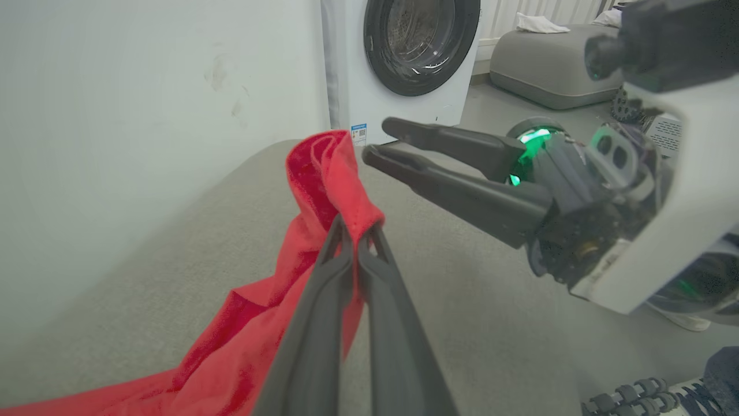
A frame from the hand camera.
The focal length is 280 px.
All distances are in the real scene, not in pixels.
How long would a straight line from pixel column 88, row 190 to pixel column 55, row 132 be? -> 3.5 in
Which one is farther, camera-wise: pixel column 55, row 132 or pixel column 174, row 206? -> pixel column 174, row 206
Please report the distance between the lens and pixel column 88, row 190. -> 15.3 in
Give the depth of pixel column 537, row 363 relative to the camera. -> 10.2 in
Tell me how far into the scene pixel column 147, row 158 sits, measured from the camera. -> 18.1 in
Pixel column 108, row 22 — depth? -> 14.6 in
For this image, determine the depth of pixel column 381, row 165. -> 8.3 in
